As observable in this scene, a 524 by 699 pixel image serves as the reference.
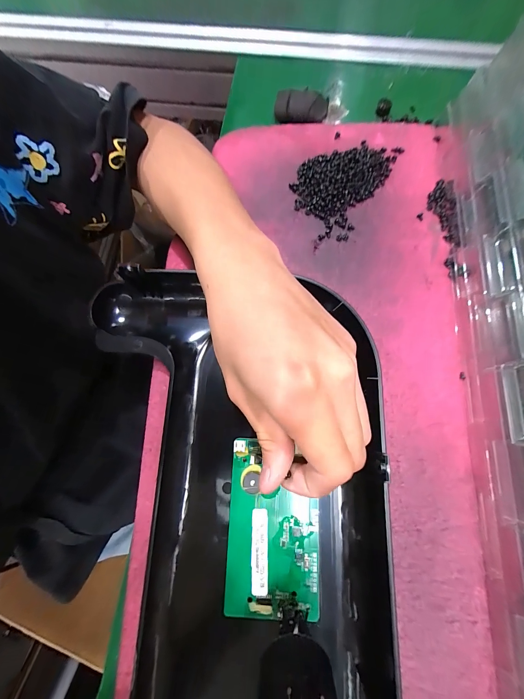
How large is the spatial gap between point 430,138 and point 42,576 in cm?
62.0

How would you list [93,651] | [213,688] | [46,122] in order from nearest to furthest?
[46,122], [213,688], [93,651]

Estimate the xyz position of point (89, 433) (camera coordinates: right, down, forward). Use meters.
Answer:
(-0.209, 0.101, 0.338)

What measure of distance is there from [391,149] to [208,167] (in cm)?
18.0

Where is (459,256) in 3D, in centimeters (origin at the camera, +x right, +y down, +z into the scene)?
(17.1, -8.1, 24.2)

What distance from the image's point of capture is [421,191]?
256 millimetres

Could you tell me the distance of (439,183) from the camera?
0.842 ft

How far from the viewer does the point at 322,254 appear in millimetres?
251

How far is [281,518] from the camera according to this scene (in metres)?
0.19

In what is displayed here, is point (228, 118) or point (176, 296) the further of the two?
point (228, 118)

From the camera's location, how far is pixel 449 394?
21.6 cm

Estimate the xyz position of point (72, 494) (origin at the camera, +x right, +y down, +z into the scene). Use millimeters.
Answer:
(-220, 169, 326)

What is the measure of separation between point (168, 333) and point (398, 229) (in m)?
0.22

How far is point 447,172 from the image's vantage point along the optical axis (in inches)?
10.30

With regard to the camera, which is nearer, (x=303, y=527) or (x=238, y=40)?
(x=303, y=527)

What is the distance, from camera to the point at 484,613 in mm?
183

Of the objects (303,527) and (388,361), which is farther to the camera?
(388,361)

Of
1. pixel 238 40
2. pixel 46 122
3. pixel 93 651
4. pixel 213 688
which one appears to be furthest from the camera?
pixel 93 651

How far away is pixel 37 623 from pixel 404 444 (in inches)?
23.40

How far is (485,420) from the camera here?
0.21m

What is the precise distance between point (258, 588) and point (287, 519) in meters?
0.04

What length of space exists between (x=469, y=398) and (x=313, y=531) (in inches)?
6.04

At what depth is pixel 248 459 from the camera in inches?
7.84
